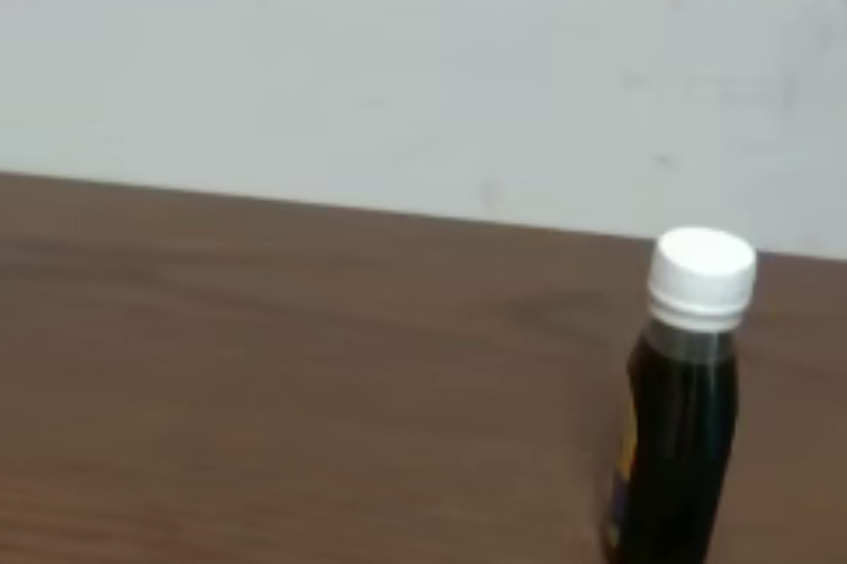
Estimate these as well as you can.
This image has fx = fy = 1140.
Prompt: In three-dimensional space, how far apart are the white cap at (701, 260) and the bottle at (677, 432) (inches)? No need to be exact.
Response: 2 in.

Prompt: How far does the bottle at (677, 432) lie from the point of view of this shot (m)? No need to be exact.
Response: 0.34 m.

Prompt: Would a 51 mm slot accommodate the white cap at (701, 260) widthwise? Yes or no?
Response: Yes.

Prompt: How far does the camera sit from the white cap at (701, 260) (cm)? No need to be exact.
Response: 32 cm.

